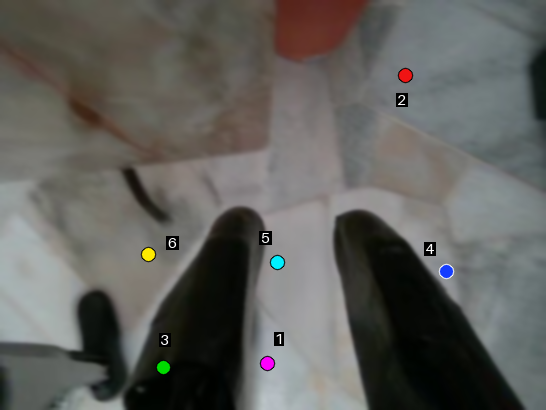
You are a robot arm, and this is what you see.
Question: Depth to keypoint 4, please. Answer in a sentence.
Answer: Measured from the camera, keypoint 4 is 64.9 cm away.

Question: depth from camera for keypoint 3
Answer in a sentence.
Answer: From the lens, keypoint 3 is about 9.5 cm away.

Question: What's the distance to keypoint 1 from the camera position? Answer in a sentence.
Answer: In camera coordinates, keypoint 1 has a depth of 63.2 cm.

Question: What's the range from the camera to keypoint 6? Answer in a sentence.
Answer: Seen from the camera, keypoint 6 lies at a depth of 64.8 cm.

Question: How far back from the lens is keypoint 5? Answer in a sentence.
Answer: In this image, the depth of keypoint 5 is roughly 64.7 cm.

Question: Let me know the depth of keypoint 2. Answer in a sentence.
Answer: The z-distance from the camera to keypoint 2 is 67.6 cm.

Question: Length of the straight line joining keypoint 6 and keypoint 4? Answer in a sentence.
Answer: The distance separating keypoint 6 and keypoint 4 is roughly 57.0 cm.

